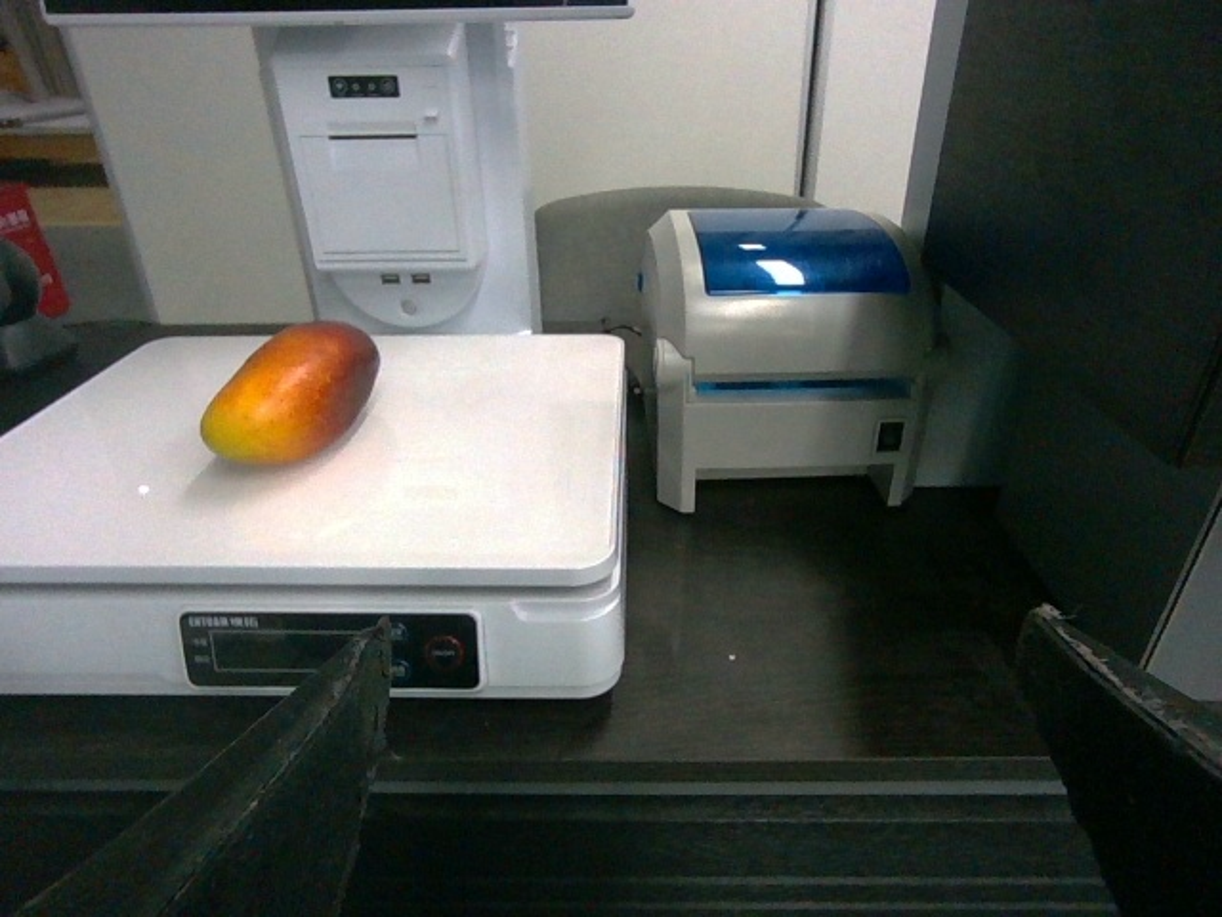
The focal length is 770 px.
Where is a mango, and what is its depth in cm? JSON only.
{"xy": [293, 394], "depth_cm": 38.0}
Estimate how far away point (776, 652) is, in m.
0.413
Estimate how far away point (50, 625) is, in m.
0.342
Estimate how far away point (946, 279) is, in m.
0.445
